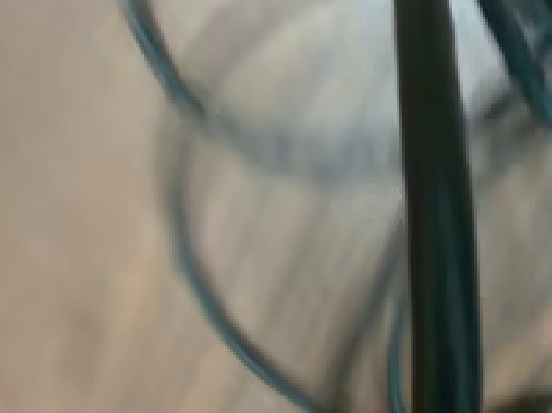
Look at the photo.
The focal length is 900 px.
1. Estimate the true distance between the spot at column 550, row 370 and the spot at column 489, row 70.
~96 mm
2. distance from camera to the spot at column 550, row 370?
~274 mm
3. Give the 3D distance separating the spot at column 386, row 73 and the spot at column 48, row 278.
~134 mm
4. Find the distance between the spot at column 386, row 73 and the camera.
~284 mm
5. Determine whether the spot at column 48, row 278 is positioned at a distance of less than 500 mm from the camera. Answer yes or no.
yes
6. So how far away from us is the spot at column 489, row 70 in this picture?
~274 mm
